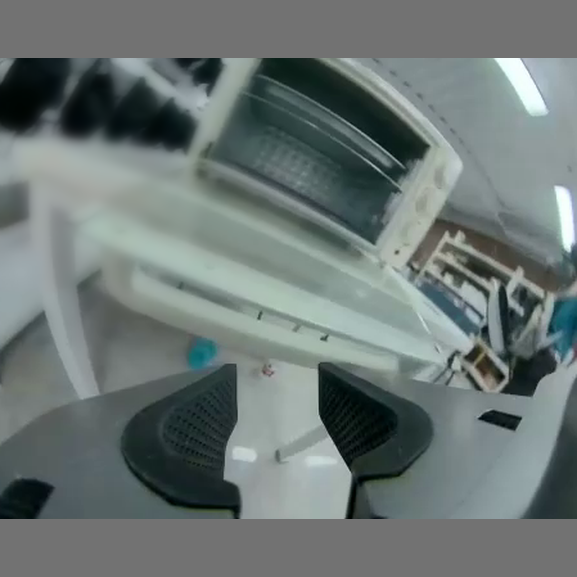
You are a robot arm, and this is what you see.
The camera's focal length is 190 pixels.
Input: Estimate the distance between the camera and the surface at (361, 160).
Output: Its depth is about 27.3 cm.
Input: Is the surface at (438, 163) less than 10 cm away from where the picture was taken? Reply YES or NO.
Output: NO
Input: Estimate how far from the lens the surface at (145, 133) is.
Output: Somewhere near 58.6 cm.
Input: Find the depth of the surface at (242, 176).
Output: About 24.6 cm.
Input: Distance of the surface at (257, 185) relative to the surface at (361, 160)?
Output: Straight line: 18.0 cm.
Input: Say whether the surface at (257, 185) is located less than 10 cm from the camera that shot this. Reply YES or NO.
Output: NO
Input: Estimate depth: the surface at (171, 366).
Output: Around 74.0 cm.
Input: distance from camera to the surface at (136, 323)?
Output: Depth: 75.3 cm.
